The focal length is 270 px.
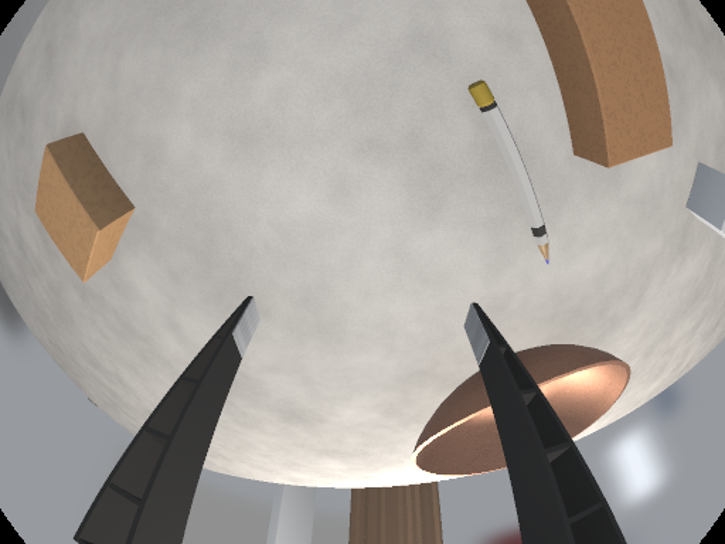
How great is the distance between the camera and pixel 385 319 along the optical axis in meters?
0.132

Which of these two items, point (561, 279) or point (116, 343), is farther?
point (116, 343)

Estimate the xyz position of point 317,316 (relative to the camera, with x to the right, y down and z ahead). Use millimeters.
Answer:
(-22, 22, 132)

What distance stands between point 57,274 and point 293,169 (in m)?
0.251

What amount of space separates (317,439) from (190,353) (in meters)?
0.146

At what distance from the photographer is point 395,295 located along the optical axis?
0.123m

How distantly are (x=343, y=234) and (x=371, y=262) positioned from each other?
0.057ft

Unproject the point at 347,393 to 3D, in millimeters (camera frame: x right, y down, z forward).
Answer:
(-10, 82, 170)

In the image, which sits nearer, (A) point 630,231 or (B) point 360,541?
(A) point 630,231

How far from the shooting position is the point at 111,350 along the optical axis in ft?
0.573

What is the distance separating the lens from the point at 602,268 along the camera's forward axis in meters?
0.111

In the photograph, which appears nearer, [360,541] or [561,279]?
[561,279]

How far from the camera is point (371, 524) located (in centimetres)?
175.8

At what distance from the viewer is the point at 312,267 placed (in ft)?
0.381

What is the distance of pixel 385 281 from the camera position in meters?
0.119

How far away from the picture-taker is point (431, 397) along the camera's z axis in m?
0.173

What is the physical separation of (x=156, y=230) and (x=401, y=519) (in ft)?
9.510
